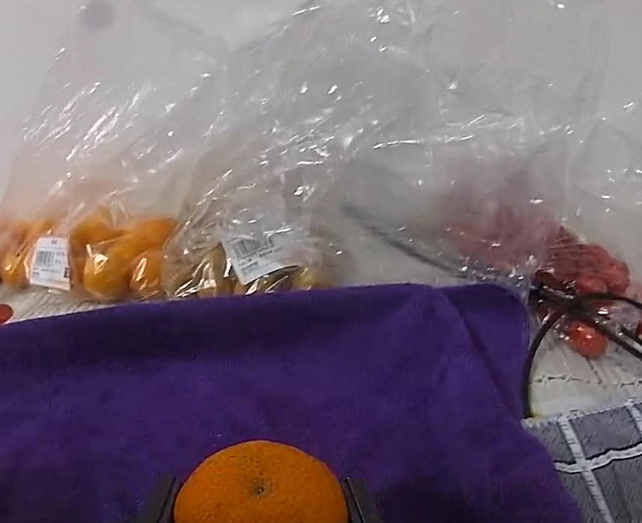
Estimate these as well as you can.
Q1. Give the 3D distance separating the point at [180, 166] and the point at [285, 4]. No need to be exact.
A1. 15 centimeters.

Q2. distance from camera to the point at [199, 185]? No need to be exact.
A2. 30 centimeters.

Q3. please estimate depth for the point at [150, 282]
No need to be exact.
A3. 29 centimeters.

Q4. Do you think the point at [192, 494] or the point at [117, 50] is closer to the camera?
A4. The point at [192, 494].

Q5. What's the distance from my viewpoint to the point at [180, 166]? No need to be exact.
A5. 30 centimeters.

